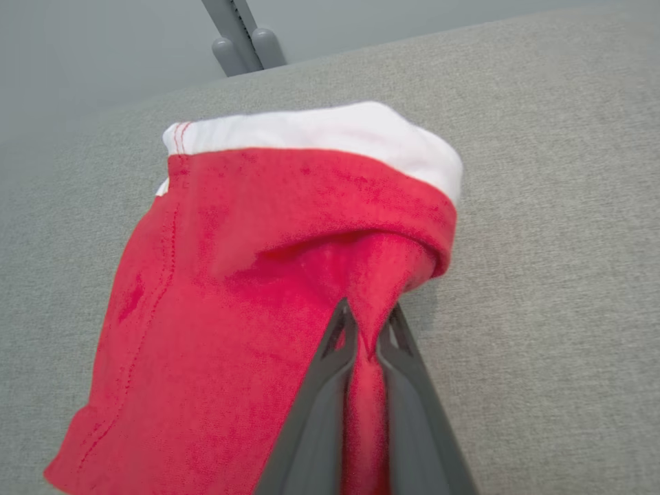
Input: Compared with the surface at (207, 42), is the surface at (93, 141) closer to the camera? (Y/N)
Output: Y
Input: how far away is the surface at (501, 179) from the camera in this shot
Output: Roughly 18.3 cm
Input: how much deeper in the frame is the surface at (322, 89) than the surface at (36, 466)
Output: Roughly 8.9 cm
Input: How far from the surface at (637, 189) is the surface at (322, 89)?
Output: Roughly 21.3 cm
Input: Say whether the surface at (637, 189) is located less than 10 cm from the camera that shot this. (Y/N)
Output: N
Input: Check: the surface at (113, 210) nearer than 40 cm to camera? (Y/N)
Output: Y
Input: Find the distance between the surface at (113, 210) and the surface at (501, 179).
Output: Roughly 25.0 cm
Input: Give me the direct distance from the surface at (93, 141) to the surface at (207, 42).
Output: Roughly 38.2 cm
